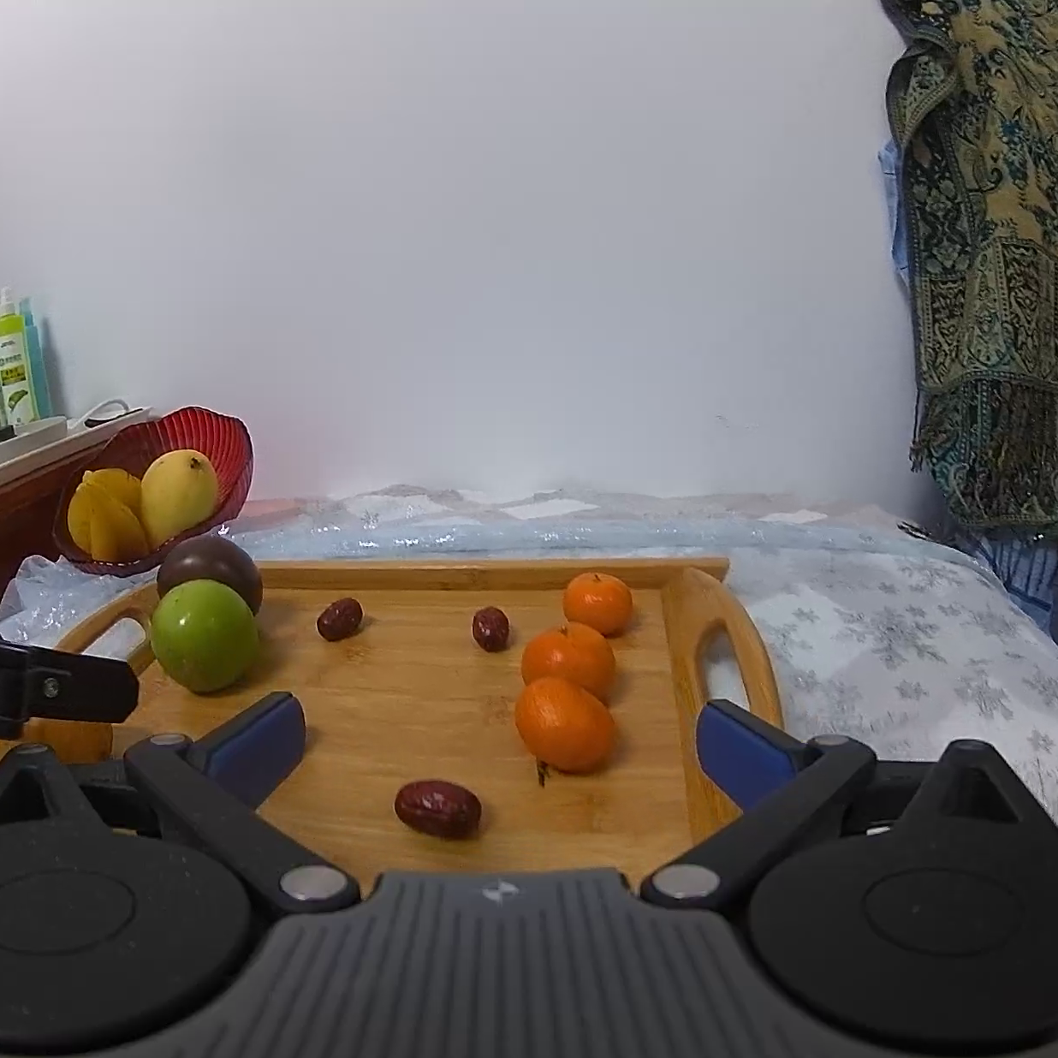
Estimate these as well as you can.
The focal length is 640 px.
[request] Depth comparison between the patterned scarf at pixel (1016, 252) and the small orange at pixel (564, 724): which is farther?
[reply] patterned scarf
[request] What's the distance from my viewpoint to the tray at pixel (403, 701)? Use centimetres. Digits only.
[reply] 30.4
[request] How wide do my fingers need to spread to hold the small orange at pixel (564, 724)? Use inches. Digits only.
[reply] 1.7
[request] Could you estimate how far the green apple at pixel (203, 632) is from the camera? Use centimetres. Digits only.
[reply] 29.6
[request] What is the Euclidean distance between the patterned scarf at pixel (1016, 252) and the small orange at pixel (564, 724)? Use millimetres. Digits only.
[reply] 597
